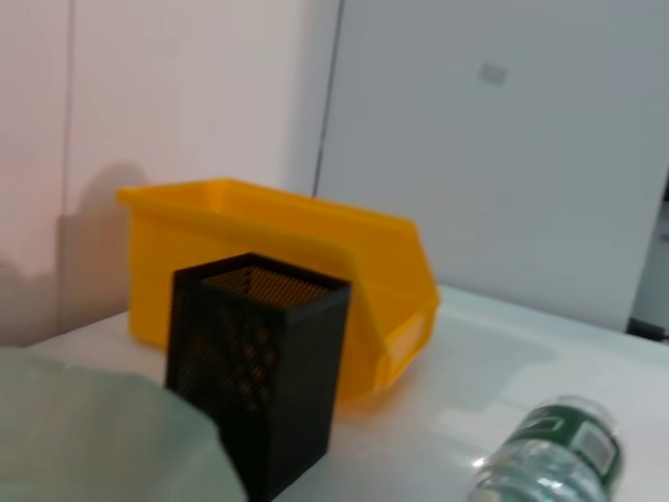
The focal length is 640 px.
> What's the depth of the spot at pixel <435, 159> in this frame?
1. 37.3 centimeters
2. 77.7 centimeters
2.
> Which lies at the greater depth: the spot at pixel <110, 438> or the spot at pixel <207, 173>?
1. the spot at pixel <110, 438>
2. the spot at pixel <207, 173>
2.
> How much farther into the scene does the spot at pixel <529, 17> lie than the spot at pixel <306, 364>?
1. 38.1 centimeters
2. 237.3 centimeters
3. 70.1 centimeters
4. 129.0 centimeters
1.
> Does the spot at pixel <414, 25> sit beyond the 41 centimeters mark from the camera?
1. Yes
2. No
1.
> Can you measure the spot at pixel <577, 438> to the spot at pixel <207, 173>?
1. 14.7 centimeters
2. 43.3 centimeters
3. 25.2 centimeters
2.
